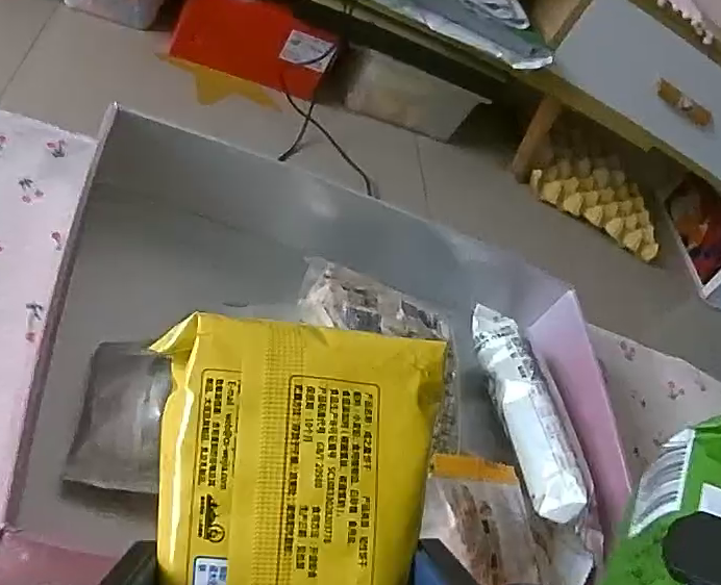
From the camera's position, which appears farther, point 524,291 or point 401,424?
point 524,291

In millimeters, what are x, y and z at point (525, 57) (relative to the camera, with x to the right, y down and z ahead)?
(238, -337, 1057)

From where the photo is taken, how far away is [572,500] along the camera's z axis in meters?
0.299

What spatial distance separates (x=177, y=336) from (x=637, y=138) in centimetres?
118.8

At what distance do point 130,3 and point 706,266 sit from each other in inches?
44.45

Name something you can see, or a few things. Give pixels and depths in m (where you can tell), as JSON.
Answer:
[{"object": "yellow snack packet", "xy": [293, 505], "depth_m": 0.135}, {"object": "pink box", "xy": [83, 254]}]

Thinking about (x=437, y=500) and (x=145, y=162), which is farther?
(x=145, y=162)

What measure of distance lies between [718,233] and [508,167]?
0.470 m

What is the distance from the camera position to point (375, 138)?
3.801ft

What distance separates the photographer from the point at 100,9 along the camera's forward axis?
3.384 ft

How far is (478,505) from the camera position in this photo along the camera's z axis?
28.9 cm

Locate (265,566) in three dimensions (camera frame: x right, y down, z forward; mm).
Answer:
(-17, 48, 130)

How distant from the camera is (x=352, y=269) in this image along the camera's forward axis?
1.238ft

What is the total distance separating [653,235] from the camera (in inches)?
53.82

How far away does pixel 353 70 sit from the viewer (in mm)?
1152

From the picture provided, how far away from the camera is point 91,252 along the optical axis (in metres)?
0.307

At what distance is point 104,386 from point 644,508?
7.02 inches

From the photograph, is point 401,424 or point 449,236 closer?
point 401,424
